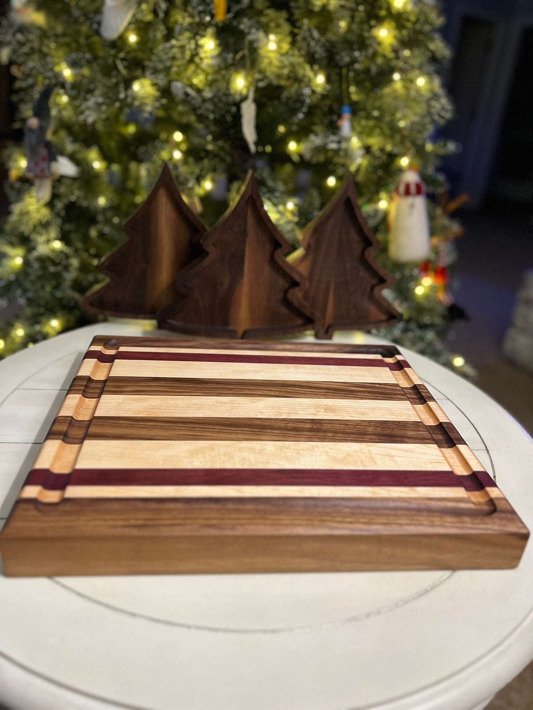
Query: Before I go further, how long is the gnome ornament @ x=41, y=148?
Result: Roughly 18 centimeters
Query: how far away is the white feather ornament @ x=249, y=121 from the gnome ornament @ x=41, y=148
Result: Roughly 34 centimeters
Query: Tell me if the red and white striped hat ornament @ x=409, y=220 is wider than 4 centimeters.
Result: Yes
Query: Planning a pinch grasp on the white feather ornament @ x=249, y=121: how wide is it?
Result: Roughly 2 centimeters
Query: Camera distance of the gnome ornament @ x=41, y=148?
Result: Roughly 121 centimeters
